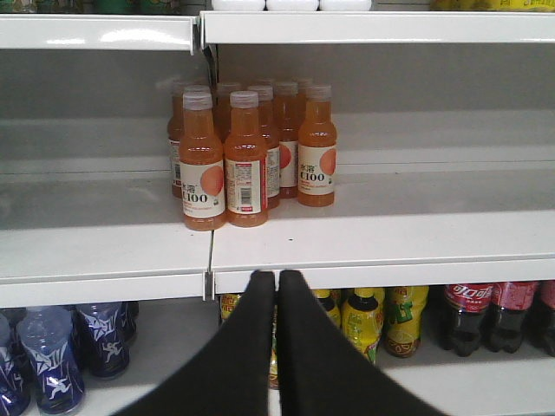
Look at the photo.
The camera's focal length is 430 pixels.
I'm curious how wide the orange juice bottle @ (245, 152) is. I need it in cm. 5.7 cm
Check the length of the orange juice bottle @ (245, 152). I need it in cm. 19.9 cm
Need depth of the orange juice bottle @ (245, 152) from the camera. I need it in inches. 24.0 in
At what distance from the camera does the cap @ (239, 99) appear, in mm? 595 mm
